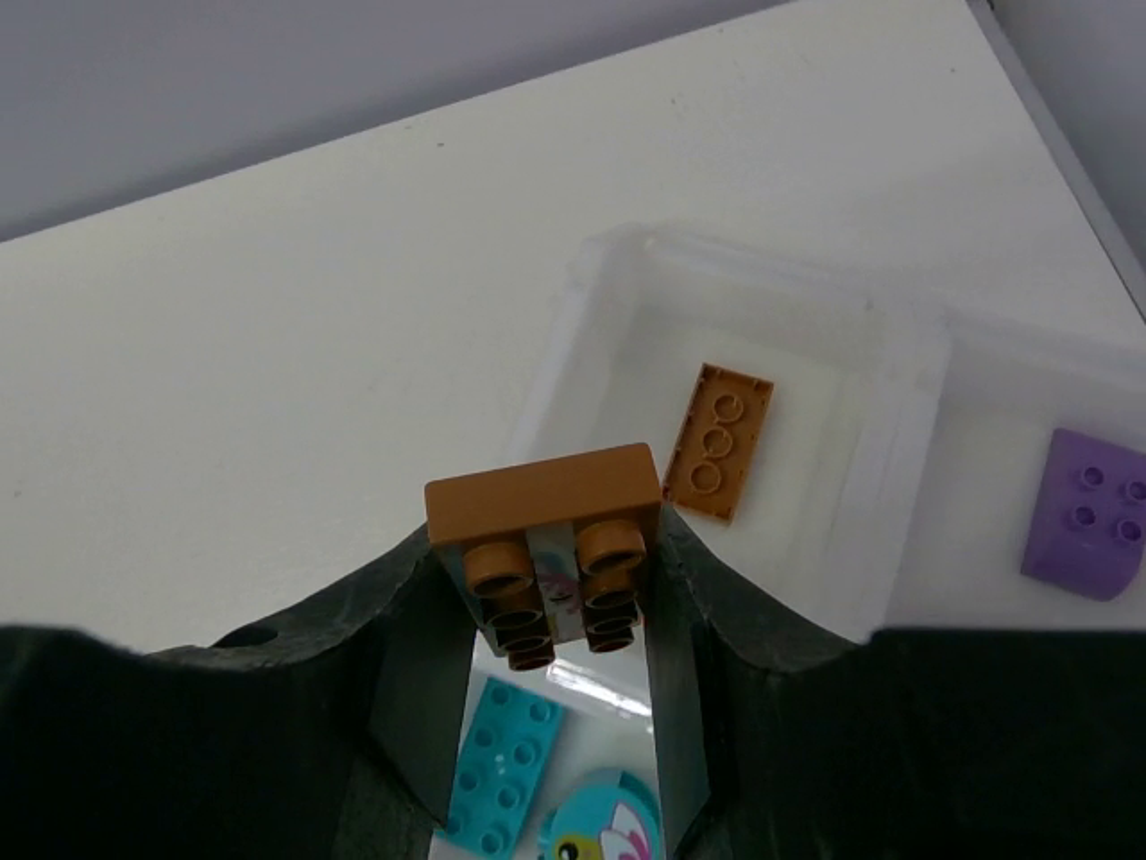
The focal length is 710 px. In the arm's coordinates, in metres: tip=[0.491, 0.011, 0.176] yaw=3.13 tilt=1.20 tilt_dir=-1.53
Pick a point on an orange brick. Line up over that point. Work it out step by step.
Orange brick: pixel (541, 507)
Where the gripper would land: (562, 513)
Error right in the picture ~ 0.004 m
Error up in the picture ~ -0.008 m
Picture right, in the arm's axes = (cos(yaw), sin(yaw)) = (cos(3.13), sin(3.13)) = (-1.000, 0.012)
Picture up, in the arm's axes = (-sin(yaw), cos(yaw)) = (-0.012, -1.000)
Move = error right * picture right + error up * picture up = 0.004 * (-1.000, 0.012) + (-0.008) * (-0.012, -1.000) = (-0.004, 0.008) m
Goal = tip + move = (0.491, 0.011) + (-0.004, 0.008) = (0.487, 0.019) m
Length of the move = sqrt((-0.004)**2 + 0.008**2) = 0.009 m
Lined up to begin with (within 0.02 m)? 0.009 < 0.02, so yes
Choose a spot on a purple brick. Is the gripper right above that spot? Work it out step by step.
Purple brick: pixel (1087, 511)
Where the gripper would land: (562, 513)
Error right in the picture ~ 0.175 m
Error up in the picture ~ 0.024 m
Picture right, in the arm's axes = (cos(yaw), sin(yaw)) = (cos(3.13), sin(3.13)) = (-1.000, 0.012)
Picture up, in the arm's axes = (-sin(yaw), cos(yaw)) = (-0.012, -1.000)
Move = error right * picture right + error up * picture up = 0.175 * (-1.000, 0.012) + 0.024 * (-0.012, -1.000) = (-0.175, -0.022) m
Goal = tip + move = (0.491, 0.011) + (-0.175, -0.022) = (0.316, -0.011) m
Length of the move = sqrt((-0.175)**2 + (-0.022)**2) = 0.176 m
Lined up (within 0.02 m)? 0.176 >= 0.02, so no
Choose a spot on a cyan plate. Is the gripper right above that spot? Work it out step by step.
Cyan plate: pixel (504, 762)
Where the gripper would land: (562, 513)
Error right in the picture ~ -0.045 m
Error up in the picture ~ -0.066 m
Picture right, in the arm's axes = (cos(yaw), sin(yaw)) = (cos(3.13), sin(3.13)) = (-1.000, 0.012)
Picture up, in the arm's axes = (-sin(yaw), cos(yaw)) = (-0.012, -1.000)
Move = error right * picture right + error up * picture up = -0.045 * (-1.000, 0.012) + (-0.066) * (-0.012, -1.000) = (0.046, 0.065) m
Goal = tip + move = (0.491, 0.011) + (0.046, 0.065) = (0.537, 0.076) m
Length of the move = sqrt(0.046**2 + 0.065**2) = 0.080 m
Lined up (within 0.02 m)? 0.080 >= 0.02, so no
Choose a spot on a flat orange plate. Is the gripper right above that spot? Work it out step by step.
Flat orange plate: pixel (720, 443)
Where the gripper would land: (562, 513)
Error right in the picture ~ 0.040 m
Error up in the picture ~ 0.058 m
Picture right, in the arm's axes = (cos(yaw), sin(yaw)) = (cos(3.13), sin(3.13)) = (-1.000, 0.012)
Picture up, in the arm's axes = (-sin(yaw), cos(yaw)) = (-0.012, -1.000)
Move = error right * picture right + error up * picture up = 0.040 * (-1.000, 0.012) + 0.058 * (-0.012, -1.000) = (-0.041, -0.058) m
Goal = tip + move = (0.491, 0.011) + (-0.041, -0.058) = (0.450, -0.047) m
Length of the move = sqrt((-0.041)**2 + (-0.058)**2) = 0.071 m
Lined up (within 0.02 m)? 0.071 >= 0.02, so no
